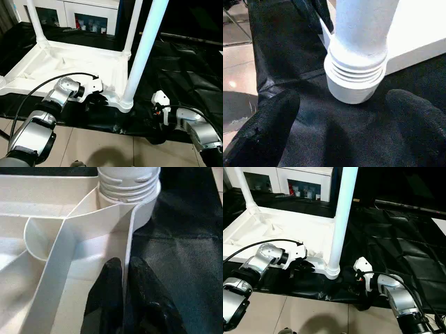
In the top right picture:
* **the point at 292,86 depth from viewpoint:** 16.6 cm
* **camera depth of the point at 287,152:** 12.9 cm
* **lens-to-point at 421,93 distance:** 16.1 cm
